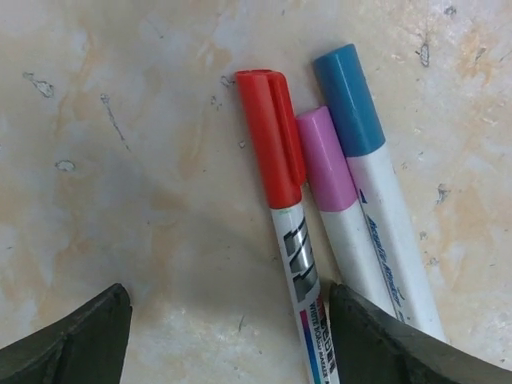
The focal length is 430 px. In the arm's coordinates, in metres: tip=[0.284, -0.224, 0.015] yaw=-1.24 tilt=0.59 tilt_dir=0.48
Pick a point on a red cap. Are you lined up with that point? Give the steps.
Red cap: pixel (264, 92)
Going straight down, the gripper lands at: (229, 293)
Offset right in the picture ≈ 0.010 m
Offset up in the picture ≈ 0.066 m
Picture right, in the arm's axes = (cos(yaw), sin(yaw)) = (cos(-1.24), sin(-1.24)) = (0.325, -0.946)
Picture up, in the arm's axes = (-sin(yaw), cos(yaw)) = (0.946, 0.325)
Move = offset right * picture right + offset up * picture up = 0.010 * (0.325, -0.946) + 0.066 * (0.946, 0.325) = (0.066, 0.012) m
New position = tip + move = (0.284, -0.224) + (0.066, 0.012) = (0.350, -0.212) m
Length of the move = sqrt(0.066^2 + 0.012^2) = 0.067 m
Lined up (within 0.02 m)? 0.067 >= 0.02, so no
